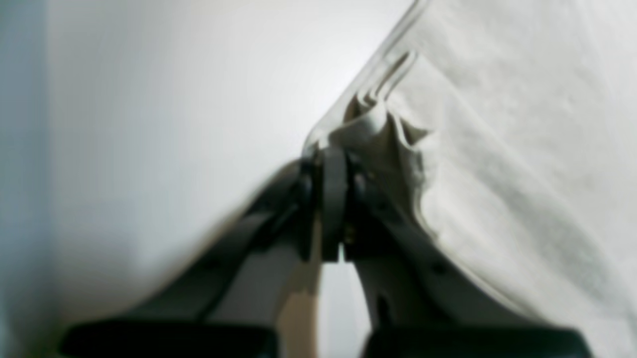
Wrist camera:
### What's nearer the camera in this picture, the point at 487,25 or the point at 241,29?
The point at 241,29.

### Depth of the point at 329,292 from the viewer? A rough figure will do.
116 mm.

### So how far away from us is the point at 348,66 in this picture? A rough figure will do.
118 mm.

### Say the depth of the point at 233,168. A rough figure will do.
109 mm.

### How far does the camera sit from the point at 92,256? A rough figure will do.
101 mm.

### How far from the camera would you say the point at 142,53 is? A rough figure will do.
104 mm.

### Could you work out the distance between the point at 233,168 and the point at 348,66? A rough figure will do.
66 mm.

